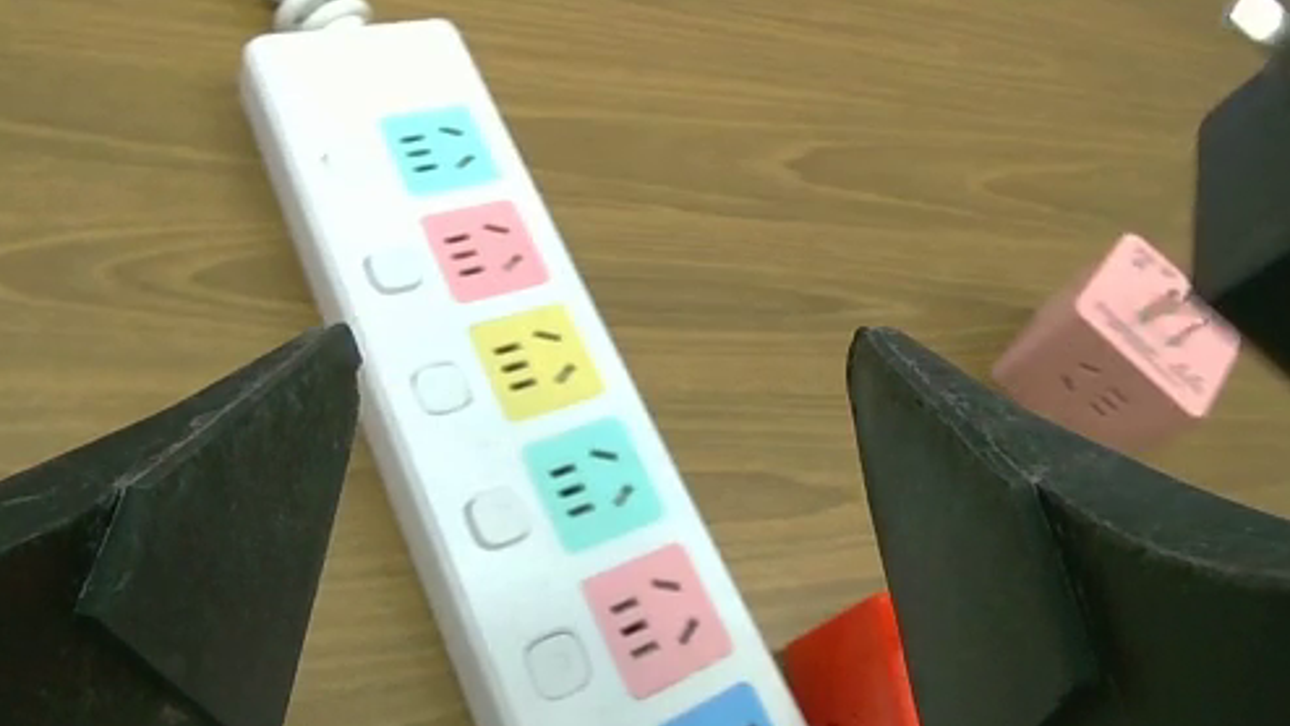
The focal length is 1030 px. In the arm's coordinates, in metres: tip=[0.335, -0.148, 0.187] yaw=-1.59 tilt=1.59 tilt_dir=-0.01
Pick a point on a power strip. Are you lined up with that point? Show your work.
Power strip: pixel (641, 724)
Spot straight below the gripper: (400, 691)
Offset right in the picture ≈ 0.059 m
Offset up in the picture ≈ -0.011 m
Picture right, in the arm's axes = (cos(yaw), sin(yaw)) = (cos(-1.59), sin(-1.59)) = (-0.019, -1.000)
Picture up, in the arm's axes = (-sin(yaw), cos(yaw)) = (1.000, -0.019)
Move = offset right × picture right + offset up × picture up = 0.059 × (-0.019, -1.000) + (-0.011) × (1.000, -0.019) = (-0.012, -0.059) m
Goal = tip + move = (0.335, -0.148) + (-0.012, -0.059) = (0.323, -0.207) m
Distance to move = √((-0.012)² + (-0.059)²) = 0.060 m
Lined up (within 0.02 m)? 0.060 ≥ 0.02, so no
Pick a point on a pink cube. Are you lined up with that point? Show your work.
Pink cube: pixel (1121, 359)
Spot straight below the gripper: (400, 691)
Offset right in the picture ≈ 0.234 m
Offset up in the picture ≈ 0.123 m
Picture right, in the arm's axes = (cos(yaw), sin(yaw)) = (cos(-1.59), sin(-1.59)) = (-0.019, -1.000)
Picture up, in the arm's axes = (-sin(yaw), cos(yaw)) = (1.000, -0.019)
Move = offset right × picture right + offset up × picture up = 0.234 × (-0.019, -1.000) + 0.123 × (1.000, -0.019) = (0.119, -0.236) m
Goal = tip + move = (0.335, -0.148) + (0.119, -0.236) = (0.454, -0.384) m
Distance to move = √(0.119² + (-0.236)²) = 0.264 m
Lined up (within 0.02 m)? 0.264 ≥ 0.02, so no
